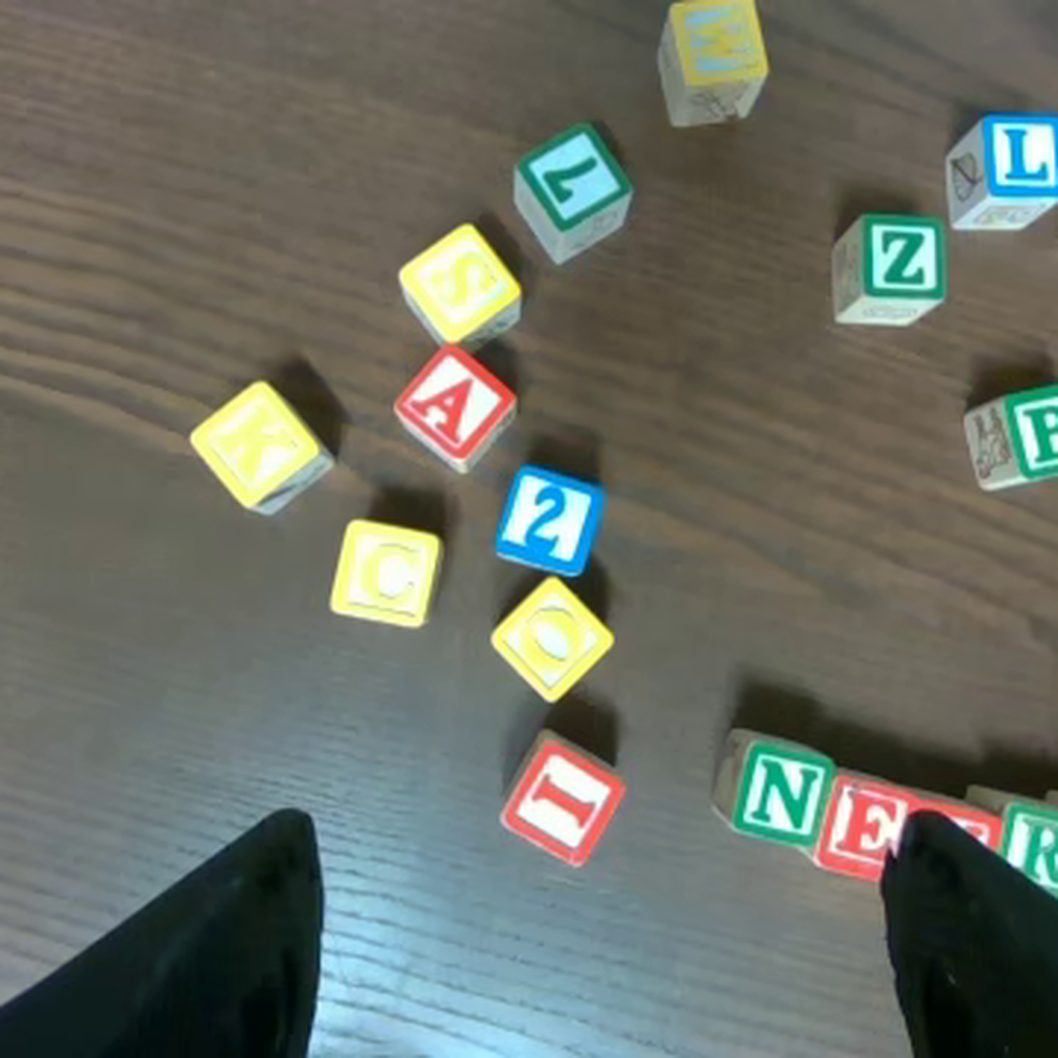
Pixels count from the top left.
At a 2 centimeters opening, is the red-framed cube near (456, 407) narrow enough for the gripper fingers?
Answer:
no
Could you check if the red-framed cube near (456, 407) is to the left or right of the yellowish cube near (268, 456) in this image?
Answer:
right
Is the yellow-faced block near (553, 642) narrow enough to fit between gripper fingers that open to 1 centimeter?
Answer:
no
